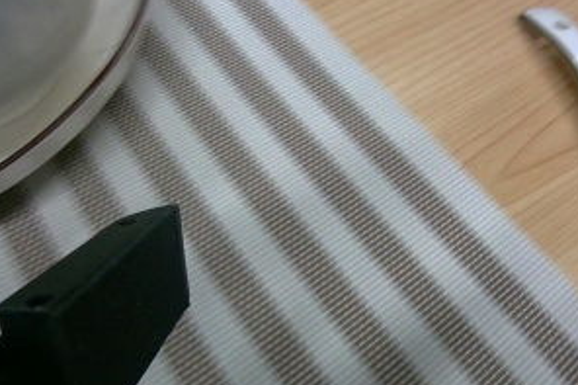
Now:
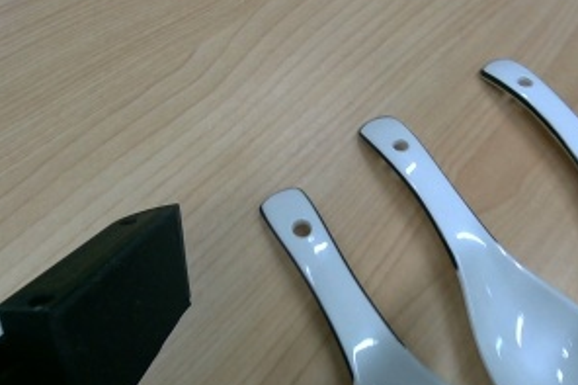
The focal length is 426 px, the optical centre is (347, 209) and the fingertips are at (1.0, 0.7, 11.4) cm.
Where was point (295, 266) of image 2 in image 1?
[561, 57]
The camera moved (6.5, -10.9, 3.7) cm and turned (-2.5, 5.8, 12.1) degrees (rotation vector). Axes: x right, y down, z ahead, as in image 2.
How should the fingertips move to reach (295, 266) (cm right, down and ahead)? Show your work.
In image 1: (561, 57)
Lens distortion: small
Corrected for the turn = (561, 57) rotated by (2.5, -5.8, -12.1) degrees = (476, 6)
Shift in y = 6 - 266 = -260 px
Pixels from centre = 6 - 209 = -203 px
Depth = (focal length * move down - pixels from centre * move ahead) / shift = (426 * (-10.9) - (-203) * 3.7) / (-260) = (-4643.4 - (-751.1)) / (-260) = -3892.3 / (-260) = 15.0 cm
Right of the camera = (x - centre x) * depth / focal length = (295 - 347) * 15.0 / 426 = -1.8 cm
Down from the camera = (y - centre y) * depth / focal length = (266 - 209) * 15.0 / 426 = 2.0 cm
From the fingertips = (right, down, depth) - fingertips = (-1.8, 2.0, 15.0) - (1.0, 0.7, 11.4) = (-2.8, 1.3, 3.6) cm
Between the fingers? no
